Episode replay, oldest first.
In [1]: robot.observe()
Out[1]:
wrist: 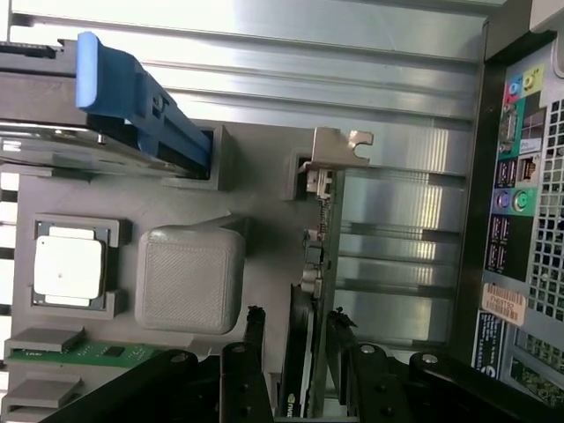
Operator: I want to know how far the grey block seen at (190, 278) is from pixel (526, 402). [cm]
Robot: That's roughly 8.6 cm.
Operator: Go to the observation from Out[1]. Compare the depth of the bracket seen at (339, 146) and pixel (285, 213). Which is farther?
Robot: Pixel (285, 213) sits farther back.
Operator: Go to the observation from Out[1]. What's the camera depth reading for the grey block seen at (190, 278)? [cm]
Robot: The depth is 9.4 cm.
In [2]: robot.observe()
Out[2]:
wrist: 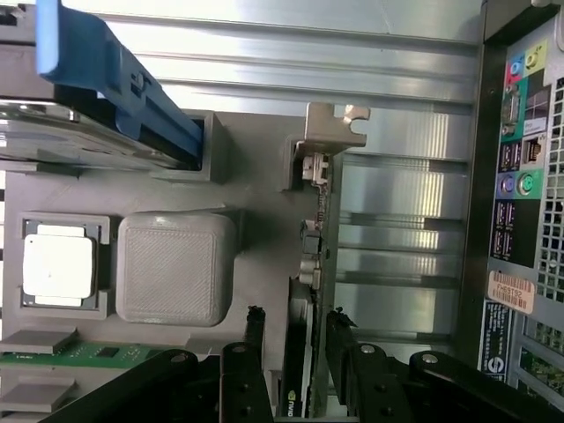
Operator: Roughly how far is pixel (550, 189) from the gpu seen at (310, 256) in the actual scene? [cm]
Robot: It comes to 12.8 cm.
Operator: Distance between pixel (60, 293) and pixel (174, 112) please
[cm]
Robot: That's roughly 14.5 cm.
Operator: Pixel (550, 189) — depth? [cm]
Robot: The camera is 17.4 cm from pixel (550, 189).
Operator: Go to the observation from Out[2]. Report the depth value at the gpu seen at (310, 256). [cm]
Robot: I'd say 15.8 cm.
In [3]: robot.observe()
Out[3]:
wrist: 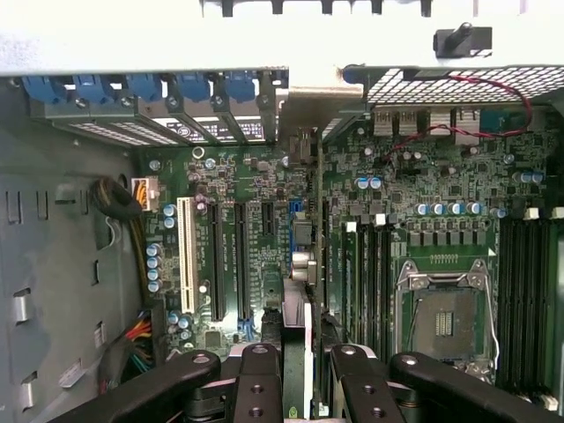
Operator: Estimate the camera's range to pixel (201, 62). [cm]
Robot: 11.0 cm or so.
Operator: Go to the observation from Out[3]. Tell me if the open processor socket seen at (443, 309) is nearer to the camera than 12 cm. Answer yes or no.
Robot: no
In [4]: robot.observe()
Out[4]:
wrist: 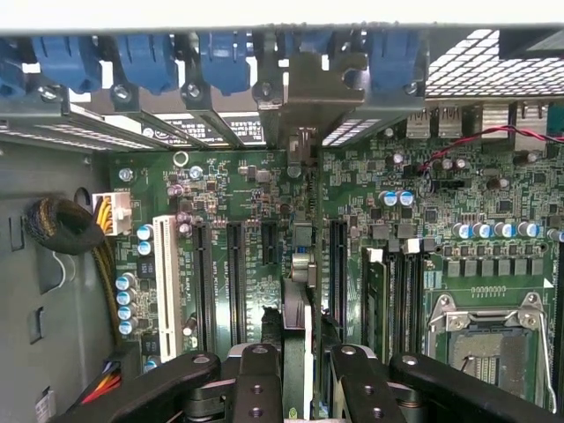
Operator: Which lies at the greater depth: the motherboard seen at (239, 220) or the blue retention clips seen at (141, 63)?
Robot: The motherboard, by depth.
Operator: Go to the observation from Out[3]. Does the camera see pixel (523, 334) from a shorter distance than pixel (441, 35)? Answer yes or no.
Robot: no
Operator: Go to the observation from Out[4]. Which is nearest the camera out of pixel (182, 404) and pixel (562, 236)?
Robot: It looks like pixel (182, 404) is nearer.
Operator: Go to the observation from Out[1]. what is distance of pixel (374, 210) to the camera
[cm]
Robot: I'd say 24.2 cm.
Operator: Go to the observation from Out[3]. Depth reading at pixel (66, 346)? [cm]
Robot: 17.8 cm.
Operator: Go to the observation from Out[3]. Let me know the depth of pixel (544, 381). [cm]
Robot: About 27.3 cm.
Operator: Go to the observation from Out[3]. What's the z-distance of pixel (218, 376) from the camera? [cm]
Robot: About 9.8 cm.
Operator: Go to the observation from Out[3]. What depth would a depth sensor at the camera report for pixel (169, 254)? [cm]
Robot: Roughly 26.4 cm from the viewpoint.
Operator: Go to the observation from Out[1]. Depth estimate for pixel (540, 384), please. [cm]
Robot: Close to 19.5 cm.
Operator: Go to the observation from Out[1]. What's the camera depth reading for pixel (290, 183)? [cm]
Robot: Approximately 20.0 cm.
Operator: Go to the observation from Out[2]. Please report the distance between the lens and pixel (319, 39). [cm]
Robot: Maybe 22.9 cm.
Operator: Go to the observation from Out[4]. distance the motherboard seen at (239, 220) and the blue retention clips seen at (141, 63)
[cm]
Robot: They're about 13.2 cm apart.
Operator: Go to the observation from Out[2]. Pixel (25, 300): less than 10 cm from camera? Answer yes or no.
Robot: no
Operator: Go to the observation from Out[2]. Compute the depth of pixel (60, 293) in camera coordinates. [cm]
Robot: Depth: 20.9 cm.
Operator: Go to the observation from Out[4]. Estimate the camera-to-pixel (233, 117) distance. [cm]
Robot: Roughly 11.7 cm.
